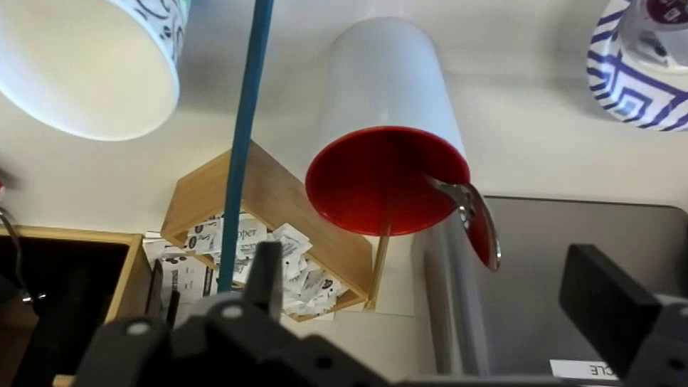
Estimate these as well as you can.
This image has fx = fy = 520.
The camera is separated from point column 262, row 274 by 13.2 cm.
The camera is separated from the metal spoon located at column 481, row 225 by 26.3 cm.
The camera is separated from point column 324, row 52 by 35.1 cm.
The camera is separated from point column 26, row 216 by 49.9 cm.
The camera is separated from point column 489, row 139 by 40.7 cm.
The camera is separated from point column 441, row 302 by 40.9 cm.
